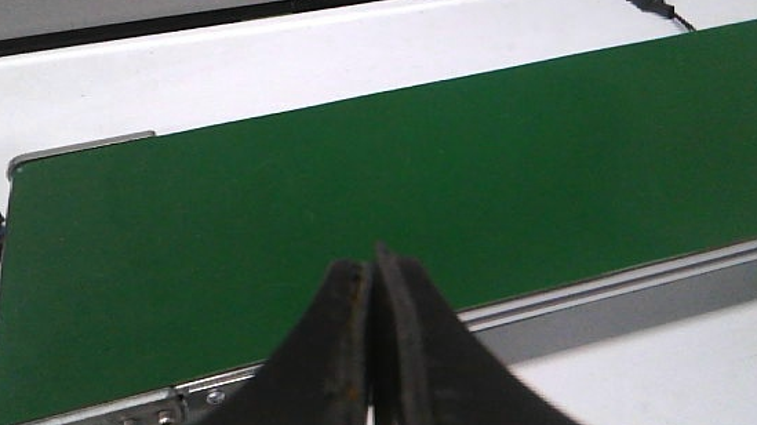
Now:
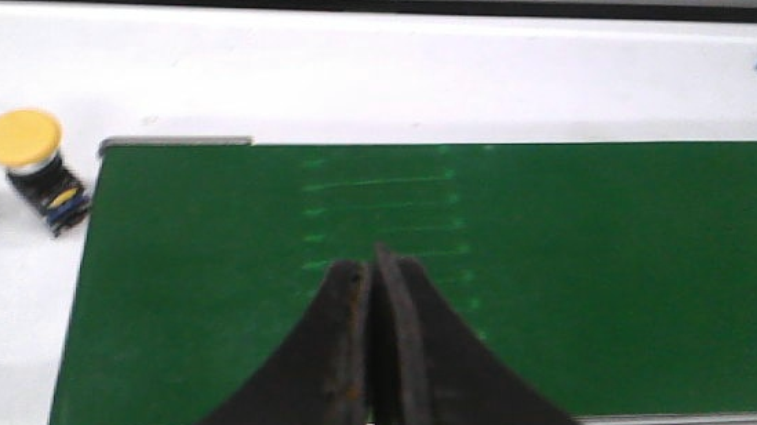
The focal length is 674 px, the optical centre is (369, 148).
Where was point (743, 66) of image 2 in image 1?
[612, 0]
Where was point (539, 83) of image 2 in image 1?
[436, 47]
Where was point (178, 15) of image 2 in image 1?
[79, 51]
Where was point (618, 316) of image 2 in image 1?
[527, 216]
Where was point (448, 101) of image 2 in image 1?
[353, 78]
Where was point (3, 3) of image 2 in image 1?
out of view
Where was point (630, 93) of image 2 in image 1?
[521, 40]
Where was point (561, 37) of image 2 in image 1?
[450, 5]
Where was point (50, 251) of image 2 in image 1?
out of view
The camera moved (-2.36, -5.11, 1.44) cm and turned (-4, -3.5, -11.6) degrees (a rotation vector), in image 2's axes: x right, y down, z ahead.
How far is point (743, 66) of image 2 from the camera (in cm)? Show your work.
Match in image 1: (612, 0)
Lens distortion: small
With the camera's turn undone = (612, 0) rotated by (4, 3.5, 11.6) degrees = (695, 4)
Disparity in y = 4 - 66 = -62 px
Pixels from centre = 4 - 148 = -144 px
Depth = (focal length * move down - pixels from centre * move ahead) / disparity = (674 * (-5.11) - (-144) * 1.44) / (-62) = (-3444.14 - (-207.36)) / (-62) = -3236.78 / (-62) = 52.2 cm
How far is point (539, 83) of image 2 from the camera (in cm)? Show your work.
Match in image 1: (436, 47)
Lens distortion: small
With the camera's turn undone = (436, 47) rotated by (4, 3.5, 11.6) degrees = (503, 18)
Disparity in y = 18 - 83 = -65 px
Pixels from centre = 18 - 148 = -130 px
Depth = (focal length * move down - pixels from centre * move ahead) / disparity = (674 * (-5.11) - (-130) * 1.44) / (-65) = (-3444.14 - (-187.2)) / (-65) = -3256.94 / (-65) = 50.1 cm
